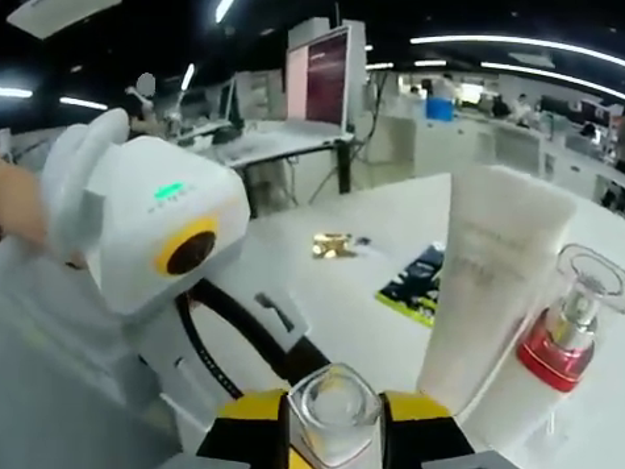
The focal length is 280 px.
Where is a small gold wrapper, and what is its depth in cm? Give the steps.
Location: (328, 245)
Edge pixels: (313, 246), (351, 246)
Span in pixels = 351 - 313 = 38 px
True span ≈ 5.8 cm
Depth = focal length × true span / span in pixels = 280 × 5.8 / 38 = 42.7 cm
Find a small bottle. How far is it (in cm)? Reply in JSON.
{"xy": [553, 355], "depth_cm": 8.7}
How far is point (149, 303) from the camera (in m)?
0.097
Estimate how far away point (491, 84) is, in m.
3.674
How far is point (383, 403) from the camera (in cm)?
9.8
